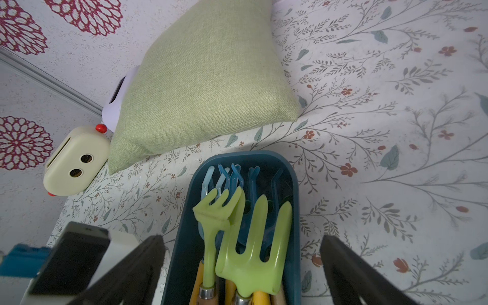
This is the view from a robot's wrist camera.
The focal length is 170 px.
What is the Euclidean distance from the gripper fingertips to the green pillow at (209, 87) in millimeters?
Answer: 227 millimeters
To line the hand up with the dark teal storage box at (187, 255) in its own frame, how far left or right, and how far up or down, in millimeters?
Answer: 78 millimeters left, 142 millimeters down
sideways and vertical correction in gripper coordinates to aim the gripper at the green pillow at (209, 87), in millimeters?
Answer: 53 millimeters left, 50 millimeters up
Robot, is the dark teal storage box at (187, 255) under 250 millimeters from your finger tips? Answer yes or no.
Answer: yes
